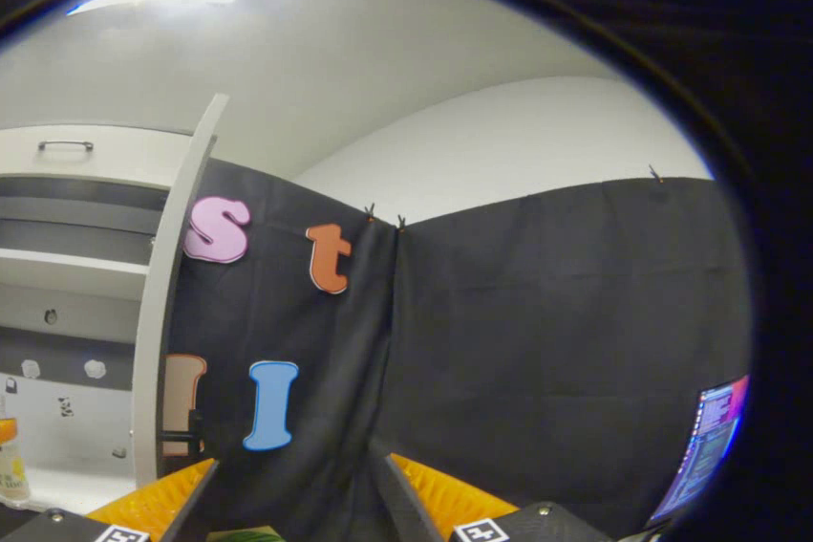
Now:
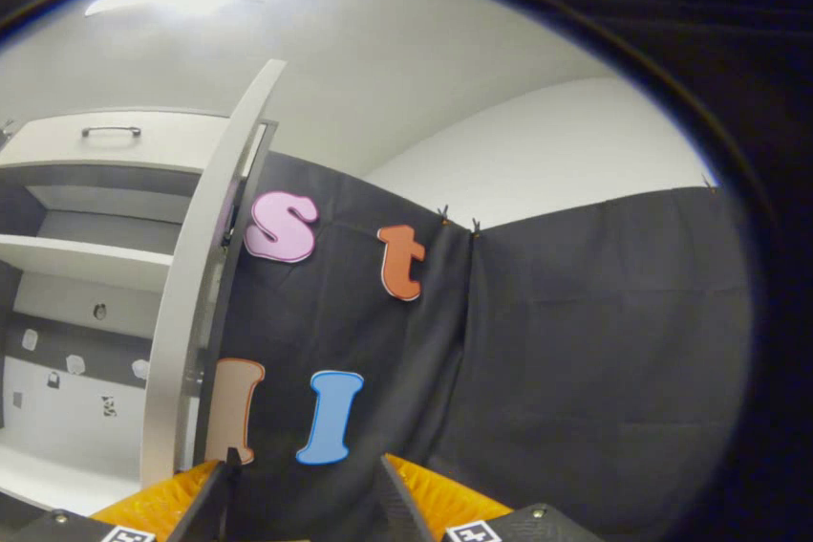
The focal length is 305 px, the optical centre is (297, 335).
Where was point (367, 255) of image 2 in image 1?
[296, 253]
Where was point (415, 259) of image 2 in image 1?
[341, 255]
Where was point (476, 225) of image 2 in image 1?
[401, 221]
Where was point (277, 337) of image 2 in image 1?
[216, 332]
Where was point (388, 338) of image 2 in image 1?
[319, 329]
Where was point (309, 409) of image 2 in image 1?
[250, 398]
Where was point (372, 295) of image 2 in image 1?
[302, 290]
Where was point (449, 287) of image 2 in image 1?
[375, 279]
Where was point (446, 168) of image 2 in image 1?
[376, 168]
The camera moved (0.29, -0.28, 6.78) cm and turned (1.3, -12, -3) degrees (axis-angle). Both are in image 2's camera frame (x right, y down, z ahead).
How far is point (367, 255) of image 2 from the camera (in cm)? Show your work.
Same point in image 1: (296, 253)
Lens distortion: too large to triangulate
Depth by eye ≈ 83.7 cm
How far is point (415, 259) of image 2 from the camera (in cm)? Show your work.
Same point in image 1: (341, 255)
Lens distortion: too large to triangulate
Depth by eye ≈ 87.1 cm
